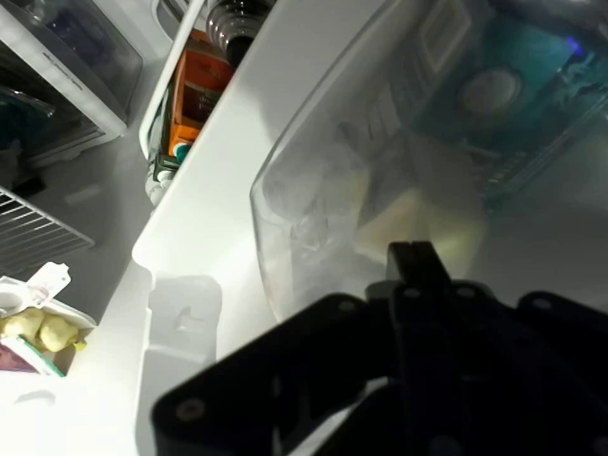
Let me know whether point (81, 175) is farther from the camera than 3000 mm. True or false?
False
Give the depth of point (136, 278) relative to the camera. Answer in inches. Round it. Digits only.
33
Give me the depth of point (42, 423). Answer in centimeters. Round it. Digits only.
75
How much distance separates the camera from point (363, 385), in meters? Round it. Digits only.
0.12
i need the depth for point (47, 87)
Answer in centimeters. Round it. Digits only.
97
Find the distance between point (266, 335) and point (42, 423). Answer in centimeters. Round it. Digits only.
81
